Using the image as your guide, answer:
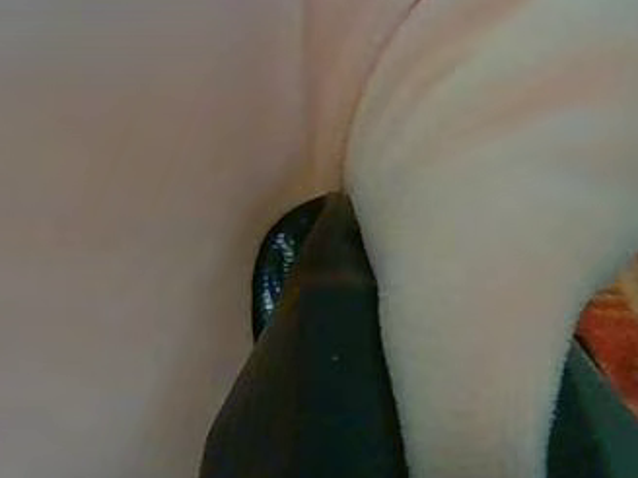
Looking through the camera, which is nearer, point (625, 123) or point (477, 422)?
point (477, 422)

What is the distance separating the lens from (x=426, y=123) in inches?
3.08

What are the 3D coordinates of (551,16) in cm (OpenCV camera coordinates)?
(2.6, -2.5, 8.6)

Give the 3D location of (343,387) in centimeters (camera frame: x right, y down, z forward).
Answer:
(0.2, 1.1, 6.1)

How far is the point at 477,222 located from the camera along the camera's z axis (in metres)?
0.069

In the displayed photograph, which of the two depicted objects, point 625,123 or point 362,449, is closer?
point 362,449

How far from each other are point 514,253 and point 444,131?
0.016 meters

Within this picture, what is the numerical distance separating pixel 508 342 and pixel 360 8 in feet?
0.170

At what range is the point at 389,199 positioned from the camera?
7.3 centimetres

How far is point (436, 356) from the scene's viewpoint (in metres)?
0.062

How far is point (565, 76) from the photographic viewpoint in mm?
82

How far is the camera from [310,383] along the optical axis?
0.061 metres

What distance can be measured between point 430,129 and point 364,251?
0.015 metres

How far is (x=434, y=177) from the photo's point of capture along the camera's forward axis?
2.86 inches

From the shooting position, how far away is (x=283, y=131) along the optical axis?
0.100 metres

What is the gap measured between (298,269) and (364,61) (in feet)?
0.113

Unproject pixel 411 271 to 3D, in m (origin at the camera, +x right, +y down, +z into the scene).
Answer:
(0.008, 0.003, 0.067)

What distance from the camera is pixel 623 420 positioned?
0.064 metres

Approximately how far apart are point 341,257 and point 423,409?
0.016 meters
